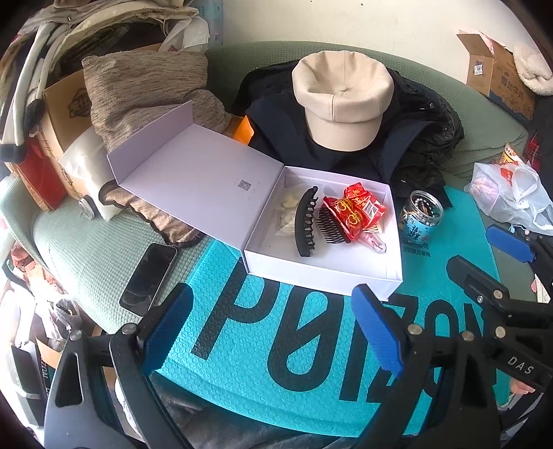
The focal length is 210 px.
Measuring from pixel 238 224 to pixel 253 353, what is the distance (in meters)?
0.183

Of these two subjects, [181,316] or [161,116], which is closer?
[181,316]

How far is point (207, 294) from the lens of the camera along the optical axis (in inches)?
11.78

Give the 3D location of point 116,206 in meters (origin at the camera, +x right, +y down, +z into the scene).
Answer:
(-0.340, -0.037, 0.371)

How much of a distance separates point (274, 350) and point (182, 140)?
0.397 m

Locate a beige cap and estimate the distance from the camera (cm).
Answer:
(342,100), 29.0 cm

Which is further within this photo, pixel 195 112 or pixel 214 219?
pixel 195 112

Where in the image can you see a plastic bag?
(508,193)

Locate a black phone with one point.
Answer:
(149,280)

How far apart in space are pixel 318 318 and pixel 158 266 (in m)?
0.280

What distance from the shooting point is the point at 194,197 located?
0.306 meters

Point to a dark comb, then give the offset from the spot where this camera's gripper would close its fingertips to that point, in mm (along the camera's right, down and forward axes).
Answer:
(330,226), offset (101, -28, 237)

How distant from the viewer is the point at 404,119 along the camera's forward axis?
34.7 cm

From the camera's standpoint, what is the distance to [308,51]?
0.471m

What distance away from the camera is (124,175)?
10.83 inches

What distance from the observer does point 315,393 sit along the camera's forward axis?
19.8 centimetres

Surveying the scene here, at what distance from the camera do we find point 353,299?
0.107 m

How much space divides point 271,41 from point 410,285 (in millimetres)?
746

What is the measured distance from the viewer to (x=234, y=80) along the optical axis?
572 mm

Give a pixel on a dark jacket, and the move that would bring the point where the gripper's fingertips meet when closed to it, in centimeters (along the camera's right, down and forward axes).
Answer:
(418, 152), offset (33.4, -19.7, 25.8)

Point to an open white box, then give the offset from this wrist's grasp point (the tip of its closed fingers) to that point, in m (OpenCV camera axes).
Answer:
(321, 276), offset (0.066, 0.038, 0.147)

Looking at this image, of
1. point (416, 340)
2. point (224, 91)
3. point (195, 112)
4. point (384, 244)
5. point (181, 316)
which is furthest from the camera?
point (224, 91)

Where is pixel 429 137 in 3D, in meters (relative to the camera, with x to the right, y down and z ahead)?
(0.357, -0.196, 0.363)
